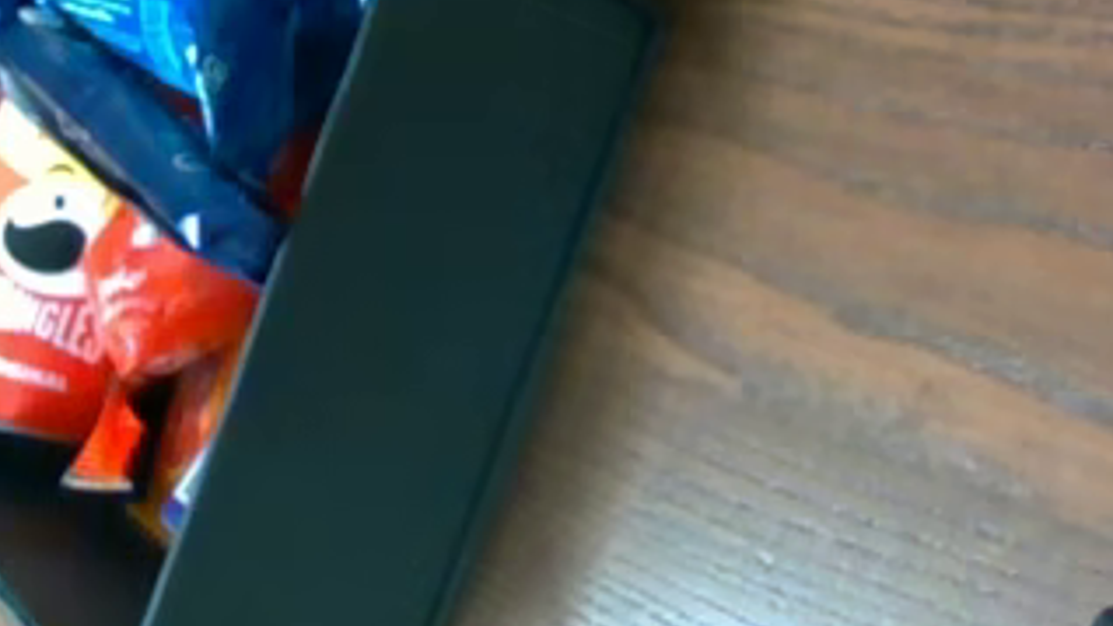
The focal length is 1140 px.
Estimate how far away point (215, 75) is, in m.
0.221
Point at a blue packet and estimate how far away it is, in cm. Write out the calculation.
Position in the image: (78, 89)
Endpoints: (98, 173), (160, 102)
Size in pixels = √((160 − 98)² + (173 − 102)²) = 94 px
True size ≈ 2.0 cm
Depth = focal length × true size ÷ size in pixels = 1140 × 2.0 ÷ 94 = 24.3 cm
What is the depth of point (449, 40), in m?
0.225
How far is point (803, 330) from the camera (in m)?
0.229
